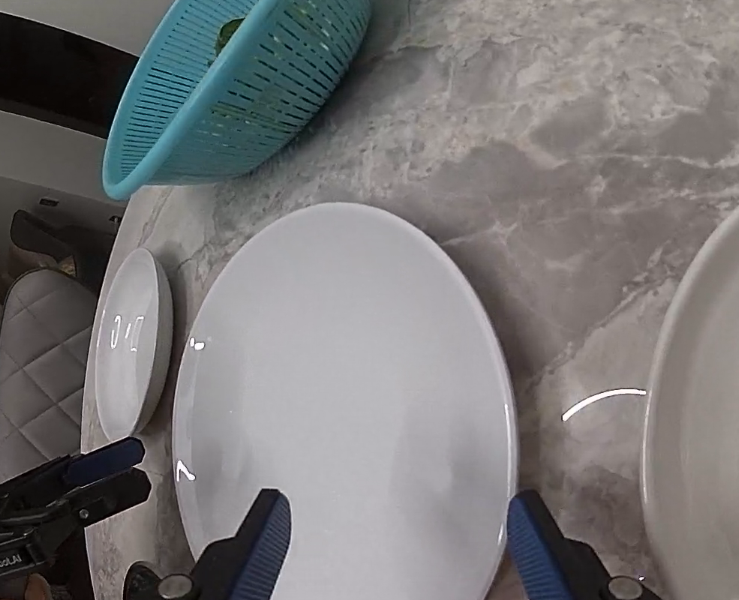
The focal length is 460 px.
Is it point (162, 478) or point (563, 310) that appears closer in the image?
point (563, 310)

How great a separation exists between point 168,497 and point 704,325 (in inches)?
13.60

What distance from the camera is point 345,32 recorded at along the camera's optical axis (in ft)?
0.711

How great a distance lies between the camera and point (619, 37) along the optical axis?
14.8 centimetres

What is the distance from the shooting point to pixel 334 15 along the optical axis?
20.4 centimetres

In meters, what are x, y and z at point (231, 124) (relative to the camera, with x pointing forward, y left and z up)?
(0.210, 0.068, 0.089)

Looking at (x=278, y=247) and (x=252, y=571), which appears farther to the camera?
(x=278, y=247)

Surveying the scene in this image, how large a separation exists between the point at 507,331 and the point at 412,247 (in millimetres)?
46

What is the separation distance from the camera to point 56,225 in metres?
1.788

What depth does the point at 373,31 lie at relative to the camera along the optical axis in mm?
256

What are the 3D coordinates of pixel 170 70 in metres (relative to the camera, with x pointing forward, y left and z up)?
(0.339, 0.171, 0.205)

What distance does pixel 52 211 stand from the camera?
5.474 ft

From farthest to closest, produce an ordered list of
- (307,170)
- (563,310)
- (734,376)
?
(307,170) → (563,310) → (734,376)

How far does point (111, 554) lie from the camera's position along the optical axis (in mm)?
394

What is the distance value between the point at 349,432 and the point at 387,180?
0.116 meters

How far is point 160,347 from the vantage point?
0.315m

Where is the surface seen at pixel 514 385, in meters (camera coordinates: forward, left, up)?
(0.147, -0.049, -0.028)

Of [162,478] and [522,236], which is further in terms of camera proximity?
[162,478]

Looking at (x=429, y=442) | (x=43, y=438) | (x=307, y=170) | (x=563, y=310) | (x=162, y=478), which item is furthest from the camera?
(x=43, y=438)

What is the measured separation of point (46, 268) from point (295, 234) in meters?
0.670

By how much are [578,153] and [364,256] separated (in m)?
0.095

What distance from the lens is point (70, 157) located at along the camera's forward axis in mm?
1577

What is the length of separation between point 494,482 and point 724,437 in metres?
0.075
